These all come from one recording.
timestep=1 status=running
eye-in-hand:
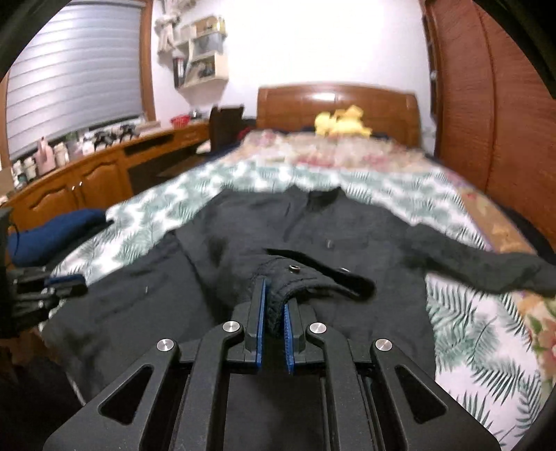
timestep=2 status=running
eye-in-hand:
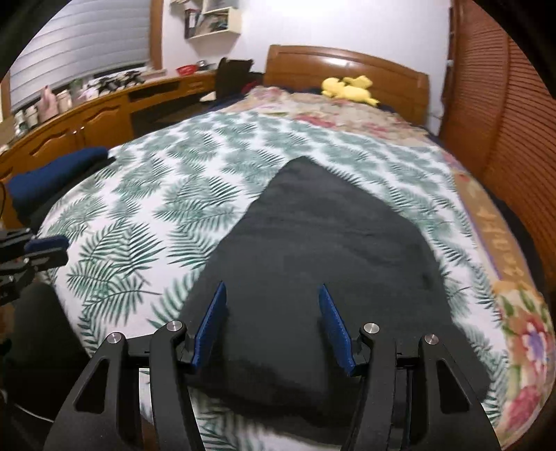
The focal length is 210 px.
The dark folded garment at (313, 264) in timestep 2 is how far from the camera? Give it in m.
approx. 0.18 meters

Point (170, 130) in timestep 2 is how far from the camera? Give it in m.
approx. 0.77 meters

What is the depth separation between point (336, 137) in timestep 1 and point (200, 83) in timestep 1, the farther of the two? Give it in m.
approx. 0.28 meters

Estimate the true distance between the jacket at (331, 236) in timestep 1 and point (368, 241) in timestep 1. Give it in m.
approx. 0.08 meters

